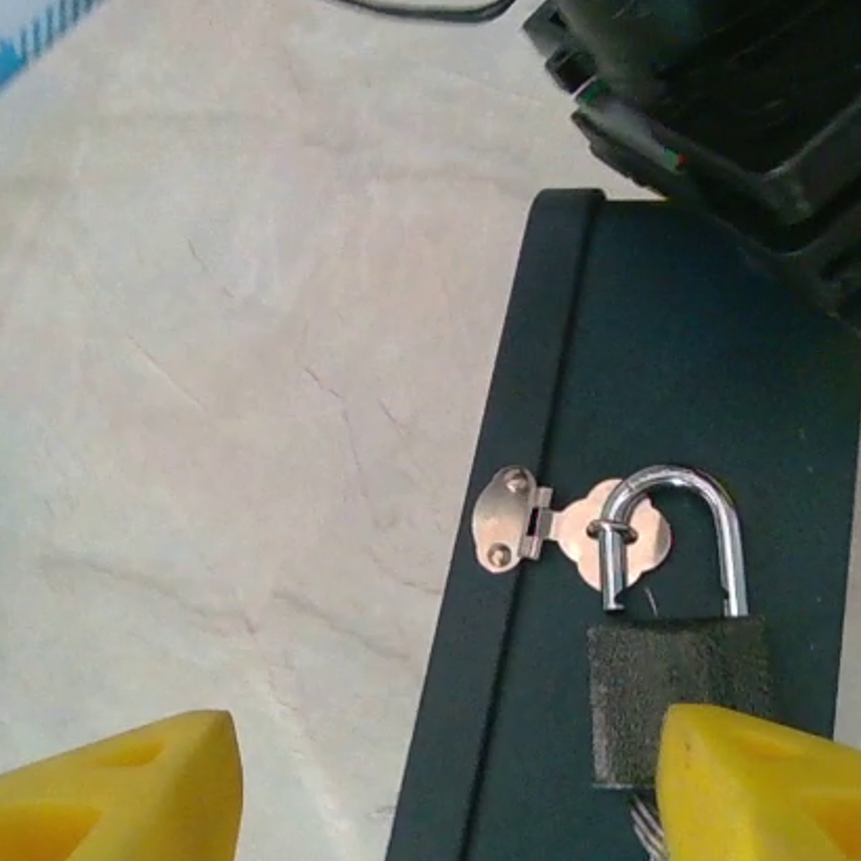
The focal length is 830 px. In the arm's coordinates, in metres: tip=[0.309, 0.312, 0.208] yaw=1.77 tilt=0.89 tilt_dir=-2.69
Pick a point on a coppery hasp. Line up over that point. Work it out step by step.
Coppery hasp: pixel (558, 524)
Spot straight below the gripper: (559, 765)
Offset right in the image ≈ 0.003 m
Offset up in the image ≈ 0.046 m
Image right, in the arm's axes = (cos(yaw), sin(yaw)) = (cos(1.77), sin(1.77)) = (-0.198, 0.980)
Image up, in the arm's axes = (-sin(yaw), cos(yaw)) = (-0.980, -0.198)
Move = offset right * image right + offset up * image up = 0.003 * (-0.198, 0.980) + 0.046 * (-0.980, -0.198) = (-0.046, -0.006) m
New position = tip + move = (0.309, 0.312) + (-0.046, -0.006) = (0.263, 0.306) m
Length of the move = sqrt((-0.046)^2 + (-0.006)^2) = 0.046 m
Already lined up (within 0.02 m)? 0.046 >= 0.02, so no
